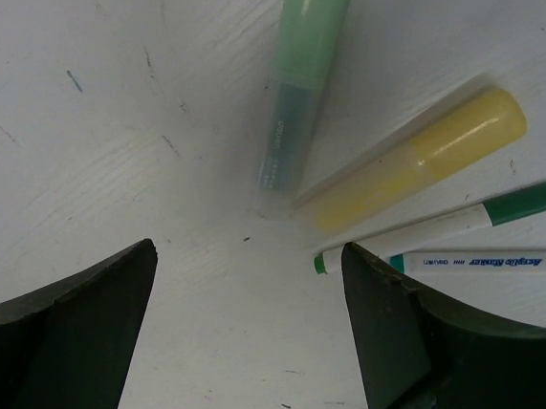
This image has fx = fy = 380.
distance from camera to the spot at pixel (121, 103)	19.7 cm
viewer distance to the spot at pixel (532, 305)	21.3 cm
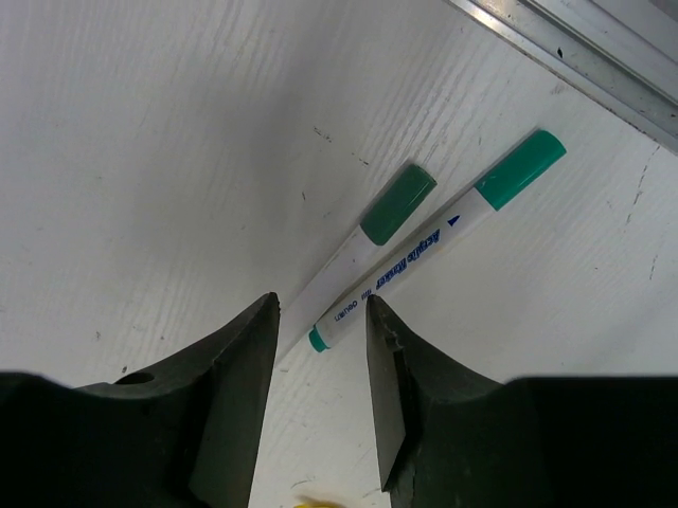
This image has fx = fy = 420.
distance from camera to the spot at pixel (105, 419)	4.5 cm
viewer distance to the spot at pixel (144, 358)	19.0 cm
